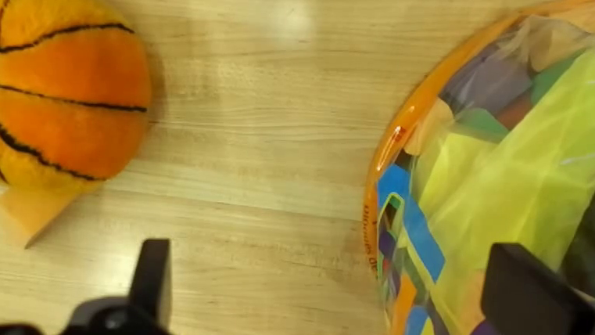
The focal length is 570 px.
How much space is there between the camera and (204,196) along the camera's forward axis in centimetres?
42.5

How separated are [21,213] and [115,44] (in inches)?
5.53

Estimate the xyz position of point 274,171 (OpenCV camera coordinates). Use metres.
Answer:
(-0.017, 0.003, 0.417)

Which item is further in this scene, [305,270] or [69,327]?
[305,270]

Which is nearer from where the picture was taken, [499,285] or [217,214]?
[499,285]

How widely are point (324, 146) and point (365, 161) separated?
3.1 cm

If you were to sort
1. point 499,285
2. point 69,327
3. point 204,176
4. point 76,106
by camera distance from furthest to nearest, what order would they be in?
1. point 204,176
2. point 76,106
3. point 499,285
4. point 69,327

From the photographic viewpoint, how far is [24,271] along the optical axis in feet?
1.481

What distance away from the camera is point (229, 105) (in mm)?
404

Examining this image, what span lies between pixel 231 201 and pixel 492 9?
213mm

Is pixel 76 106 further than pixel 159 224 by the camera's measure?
No

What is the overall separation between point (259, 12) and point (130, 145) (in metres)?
0.123

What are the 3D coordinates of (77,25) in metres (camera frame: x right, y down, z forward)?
(-0.126, -0.082, 0.321)

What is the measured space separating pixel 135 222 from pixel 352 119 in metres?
0.182

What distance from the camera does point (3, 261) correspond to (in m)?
0.449

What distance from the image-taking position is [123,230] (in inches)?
17.16

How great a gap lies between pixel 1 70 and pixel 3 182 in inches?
2.68

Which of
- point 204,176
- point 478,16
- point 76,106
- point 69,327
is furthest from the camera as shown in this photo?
point 204,176

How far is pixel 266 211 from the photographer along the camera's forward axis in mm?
426

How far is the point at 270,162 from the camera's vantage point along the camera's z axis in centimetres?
41.5

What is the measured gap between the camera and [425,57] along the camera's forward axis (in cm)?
39.0

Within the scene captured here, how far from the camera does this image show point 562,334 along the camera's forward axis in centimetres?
13.2

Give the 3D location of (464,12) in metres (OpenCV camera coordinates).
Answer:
(0.103, -0.096, 0.381)
